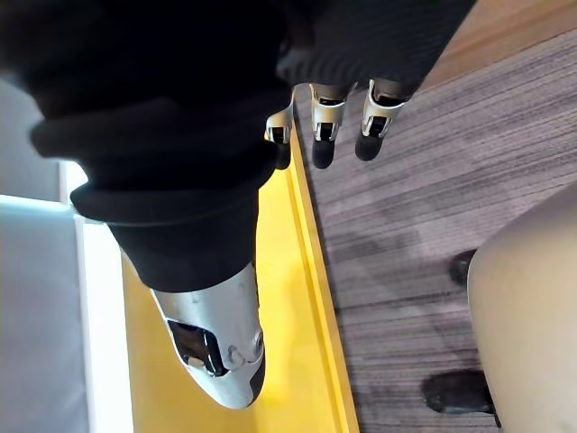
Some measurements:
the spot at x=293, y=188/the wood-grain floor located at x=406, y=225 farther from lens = the wood-grain floor located at x=406, y=225
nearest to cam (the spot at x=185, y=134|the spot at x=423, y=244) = the spot at x=185, y=134
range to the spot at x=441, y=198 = 0.543 m
